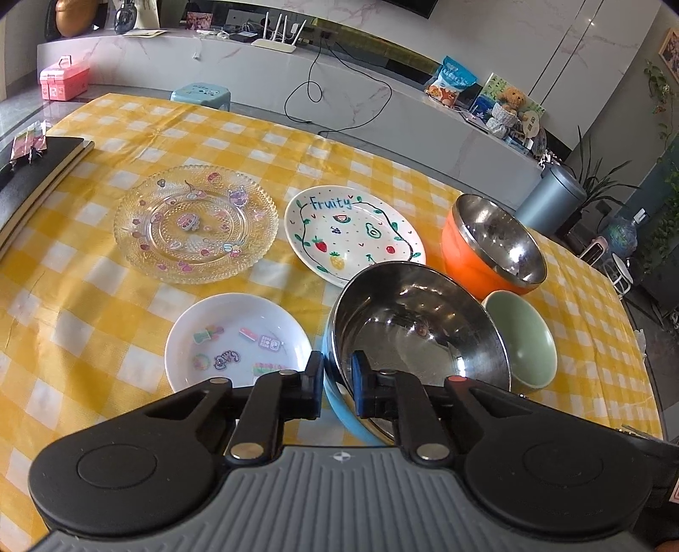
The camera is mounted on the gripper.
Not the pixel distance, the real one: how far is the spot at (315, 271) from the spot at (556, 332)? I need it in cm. Roughly 33.3 cm.
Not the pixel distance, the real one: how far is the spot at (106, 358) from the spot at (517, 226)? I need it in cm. Roughly 41.5 cm.
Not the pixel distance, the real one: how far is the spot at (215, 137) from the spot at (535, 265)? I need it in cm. Roughly 41.3 cm.
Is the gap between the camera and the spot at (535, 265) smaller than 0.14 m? No.
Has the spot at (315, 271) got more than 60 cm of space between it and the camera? No.
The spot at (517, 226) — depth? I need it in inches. Roughly 12.9 in.
